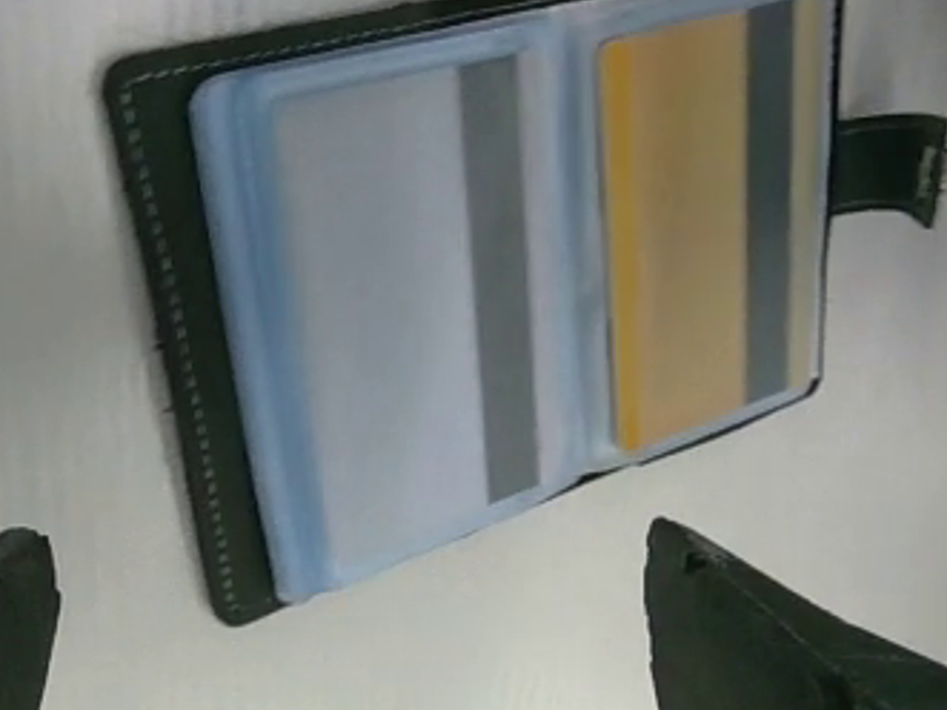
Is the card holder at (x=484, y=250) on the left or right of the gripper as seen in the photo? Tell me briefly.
Right, no doubt.

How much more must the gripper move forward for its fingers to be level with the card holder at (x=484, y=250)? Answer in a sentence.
The card holder at (x=484, y=250) is 7.2 cm ahead.

